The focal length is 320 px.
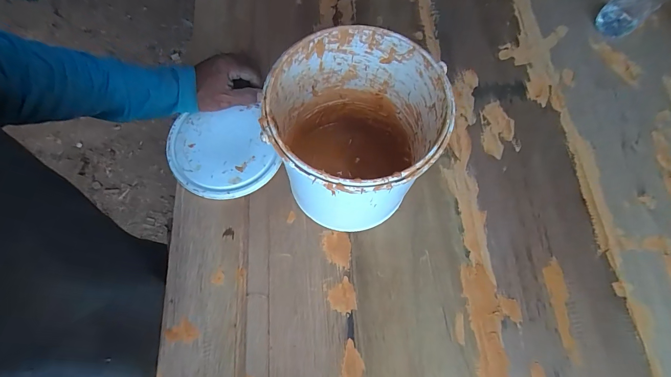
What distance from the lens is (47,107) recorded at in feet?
1.299

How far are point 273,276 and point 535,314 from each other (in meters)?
0.354

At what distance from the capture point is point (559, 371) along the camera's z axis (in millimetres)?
398

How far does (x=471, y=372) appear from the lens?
395mm

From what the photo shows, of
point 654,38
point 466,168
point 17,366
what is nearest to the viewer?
point 17,366

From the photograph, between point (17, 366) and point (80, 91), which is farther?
point (80, 91)

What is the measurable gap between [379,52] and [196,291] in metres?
0.378

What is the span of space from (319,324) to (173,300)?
7.62 inches

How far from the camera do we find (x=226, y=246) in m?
0.440

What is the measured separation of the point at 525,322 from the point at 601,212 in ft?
0.688

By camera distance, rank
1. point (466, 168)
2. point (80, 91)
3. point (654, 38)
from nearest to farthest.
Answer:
point (80, 91) < point (466, 168) < point (654, 38)

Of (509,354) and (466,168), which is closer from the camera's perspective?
(509,354)

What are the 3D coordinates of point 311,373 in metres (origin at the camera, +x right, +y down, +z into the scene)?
(-0.029, 0.229, 0.391)

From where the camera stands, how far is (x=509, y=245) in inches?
17.70

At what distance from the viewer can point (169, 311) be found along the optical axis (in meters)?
0.407

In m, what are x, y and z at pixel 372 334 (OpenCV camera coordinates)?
(0.047, 0.190, 0.410)

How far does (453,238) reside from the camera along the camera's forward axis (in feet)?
1.479

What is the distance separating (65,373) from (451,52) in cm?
65.0

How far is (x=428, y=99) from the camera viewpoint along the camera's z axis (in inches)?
13.87

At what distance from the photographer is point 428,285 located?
0.432 m

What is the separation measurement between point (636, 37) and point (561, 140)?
34.4 centimetres

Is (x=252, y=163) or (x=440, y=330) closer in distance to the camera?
(x=440, y=330)

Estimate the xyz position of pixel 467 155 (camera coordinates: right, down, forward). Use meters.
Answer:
(0.209, -0.052, 0.499)
